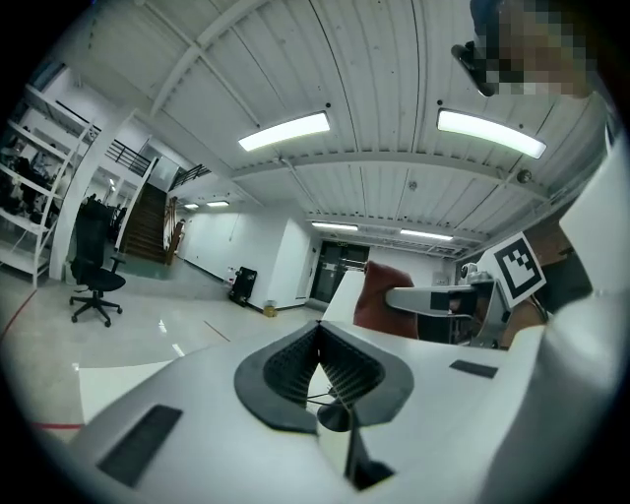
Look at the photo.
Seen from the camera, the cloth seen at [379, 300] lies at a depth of 0.18 m.
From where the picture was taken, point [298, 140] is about 1.82 m away.
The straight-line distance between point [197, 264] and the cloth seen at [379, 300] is 5.69 m.
